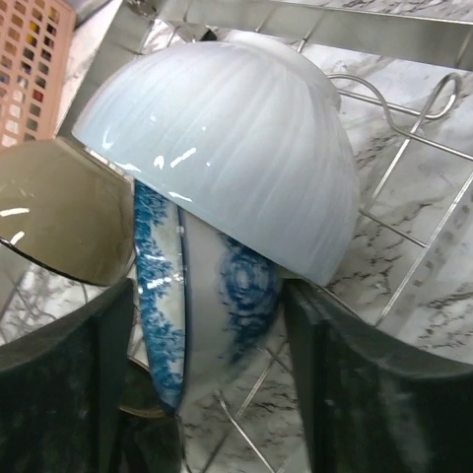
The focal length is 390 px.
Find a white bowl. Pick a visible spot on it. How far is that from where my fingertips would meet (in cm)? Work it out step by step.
Where the fingertips would meet: pixel (209, 286), depth: about 14.9 cm
White bowl: pixel (224, 127), depth: about 11.1 cm
Ahead = object depth - fingertip depth = 11.1 - 14.9 = -3.8 cm
Right of the fingertips: about 0.6 cm
Down from the fingertips: about -5.0 cm
Distance = sqrt(ahead^2 + right^2 + down^2) = sqrt((-3.8)^2 + 0.6^2 + (-5.0)^2) = 6.3 cm
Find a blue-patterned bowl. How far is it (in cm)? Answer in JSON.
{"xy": [209, 290], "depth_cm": 10.8}
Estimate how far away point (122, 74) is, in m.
0.126
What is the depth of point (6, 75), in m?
0.444
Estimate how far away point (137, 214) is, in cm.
11.1
